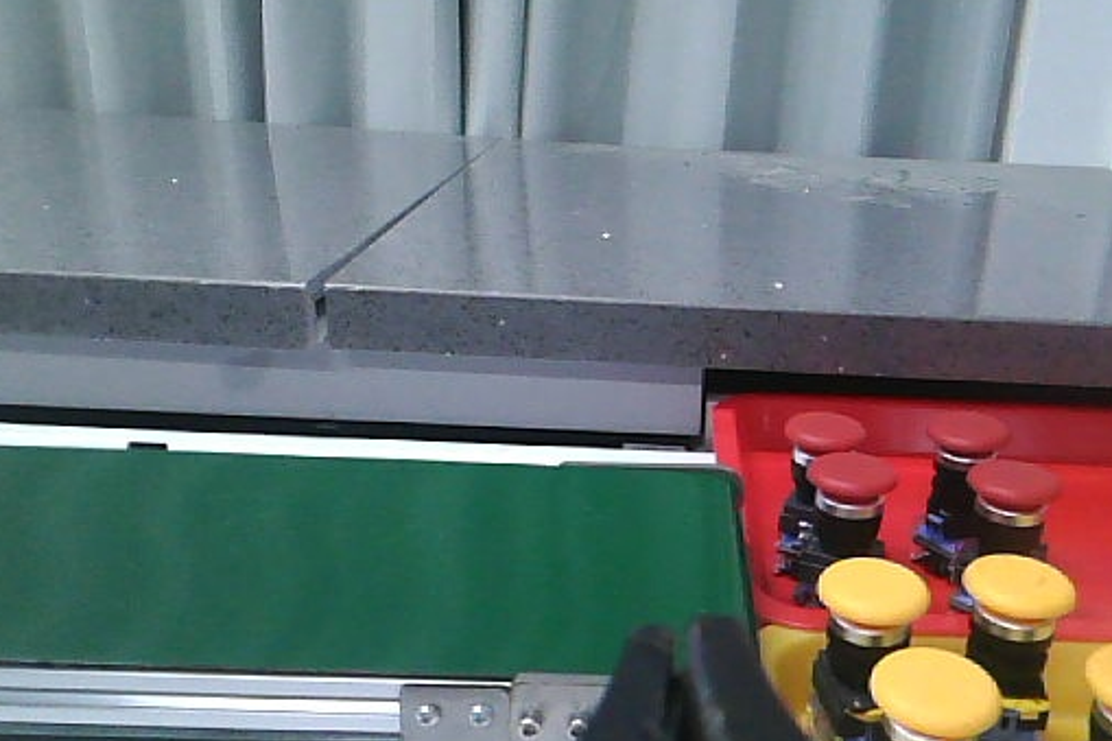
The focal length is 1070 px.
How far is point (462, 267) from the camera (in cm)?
66.1
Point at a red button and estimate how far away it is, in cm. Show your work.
Position in the image: (846, 475)
Edge pixels: (809, 477), (896, 477)
Apparent size = 896 − 809 = 87 px
Actual size ≈ 3.6 cm
Distance from the camera = focal length × actual size / apparent size = 1070 × 3.6 / 87 = 44.3 cm
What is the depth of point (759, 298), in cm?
63.0
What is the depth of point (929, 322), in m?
0.612
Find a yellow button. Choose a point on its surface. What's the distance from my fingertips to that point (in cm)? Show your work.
Where the fingertips would meet: at (704, 707), depth ≈ 11.7 cm
Yellow button: at (870, 591), depth ≈ 36.7 cm
Forward = object depth − fingertip depth = 36.7 − 11.7 = 25.0 cm
Right of the fingertips ≈ 6.3 cm
Down from the fingertips ≈ 2.9 cm
Straight-line distance = √(forward² + right² + down²) = √(25.0² + 6.3² + 2.9²) = 25.9 cm
